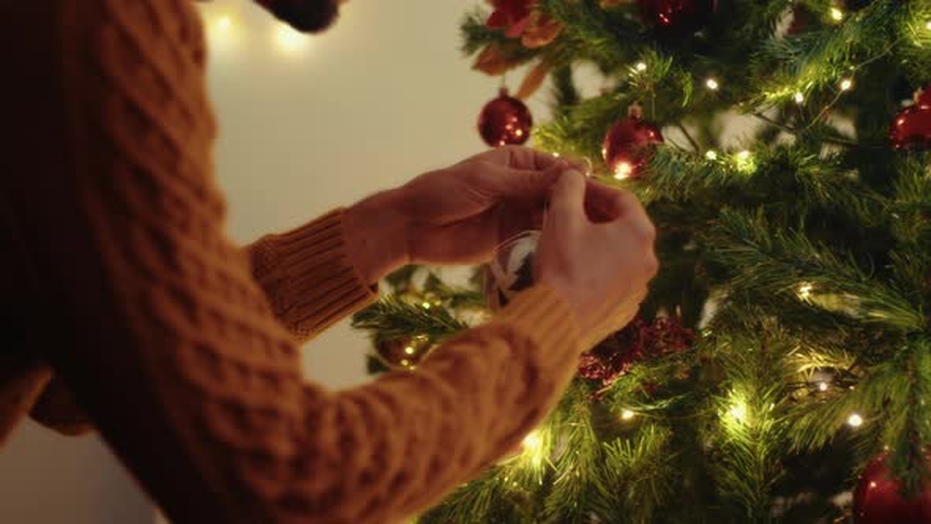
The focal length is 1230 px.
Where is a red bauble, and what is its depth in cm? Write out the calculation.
Pixel: (630, 145)
Endpoints: (616, 177), (638, 106)
Span in the image = √((638 − 616)² + (177 − 106)²) = 74 px
True span ≈ 6.3 cm
Depth = focal length × true span ÷ span in the image = 1230 × 6.3 ÷ 74 = 104.7 cm
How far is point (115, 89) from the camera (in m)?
0.571
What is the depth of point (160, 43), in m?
0.585
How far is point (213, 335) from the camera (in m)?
0.580
